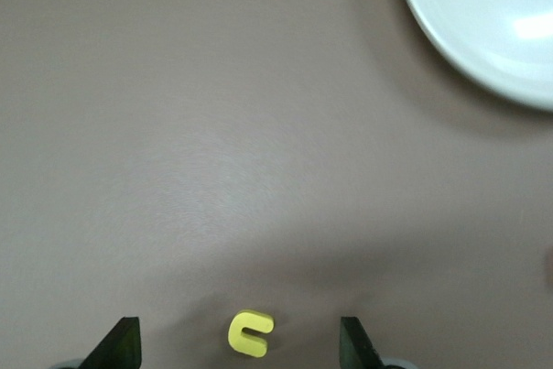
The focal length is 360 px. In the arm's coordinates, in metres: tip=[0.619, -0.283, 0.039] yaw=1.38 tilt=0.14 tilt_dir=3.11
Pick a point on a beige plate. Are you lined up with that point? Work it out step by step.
Beige plate: pixel (489, 31)
Where the gripper would land: (248, 298)
Error right in the image: about 0.154 m
Error up in the image: about 0.163 m
Image right, in the arm's axes = (cos(yaw), sin(yaw)) = (cos(1.38), sin(1.38)) = (0.190, 0.982)
Image up, in the arm's axes = (-sin(yaw), cos(yaw)) = (-0.982, 0.190)
Move = error right * image right + error up * image up = 0.154 * (0.190, 0.982) + 0.163 * (-0.982, 0.190) = (-0.131, 0.182) m
New position = tip + move = (0.619, -0.283) + (-0.131, 0.182) = (0.488, -0.101) m
Distance to move = sqrt((-0.131)^2 + 0.182^2) = 0.224 m
Lined up (within 0.02 m)? 0.224 >= 0.02, so no
